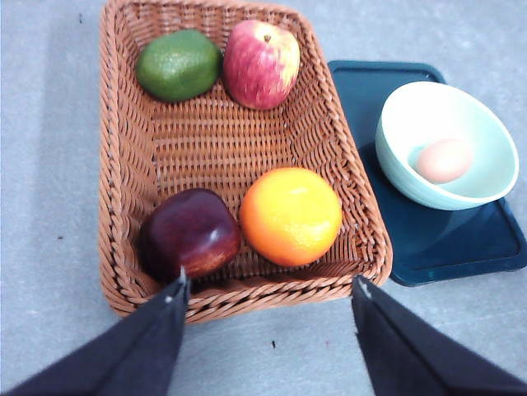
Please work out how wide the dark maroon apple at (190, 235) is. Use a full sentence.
The true width of the dark maroon apple at (190, 235) is 6.8 cm.
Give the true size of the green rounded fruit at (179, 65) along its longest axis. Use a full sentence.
Physically, the green rounded fruit at (179, 65) is about 7.8 cm in length.
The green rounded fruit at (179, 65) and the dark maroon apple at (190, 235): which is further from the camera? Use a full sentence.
Out of the green rounded fruit at (179, 65) and the dark maroon apple at (190, 235), the one further from the camera is the green rounded fruit.
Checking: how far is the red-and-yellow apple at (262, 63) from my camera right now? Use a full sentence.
By my estimate, the red-and-yellow apple at (262, 63) is 32.3 cm from the camera.
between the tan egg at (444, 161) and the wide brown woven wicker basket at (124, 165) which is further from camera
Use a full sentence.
Of the pair the tan egg at (444, 161) and the wide brown woven wicker basket at (124, 165), the one farther out is the tan egg.
